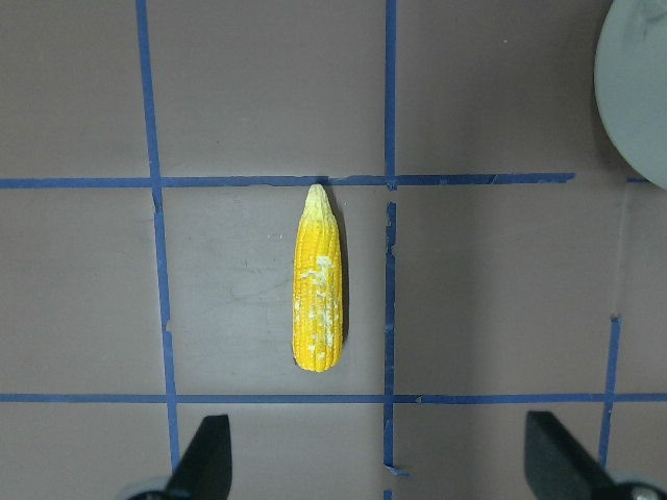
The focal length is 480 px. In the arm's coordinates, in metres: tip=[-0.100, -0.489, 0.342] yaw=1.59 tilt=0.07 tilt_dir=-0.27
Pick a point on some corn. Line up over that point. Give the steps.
Corn: pixel (318, 271)
Spot straight below the gripper: (355, 248)
Gap right in the image ≈ -0.036 m
Gap up in the image ≈ -0.014 m
Image right, in the arm's axes = (cos(yaw), sin(yaw)) = (cos(1.59), sin(1.59)) = (-0.019, 1.000)
Image up, in the arm's axes = (-sin(yaw), cos(yaw)) = (-1.000, -0.019)
Move = gap right × image right + gap up × image up = -0.036 × (-0.019, 1.000) + (-0.014) × (-1.000, -0.019) = (0.015, -0.036) m
New position = tip + move = (-0.100, -0.489) + (0.015, -0.036) = (-0.085, -0.525) m
Distance to move = √(0.015² + (-0.036)²) = 0.039 m
Lined up before moving (within 0.02 m)? 0.039 ≥ 0.02, so no
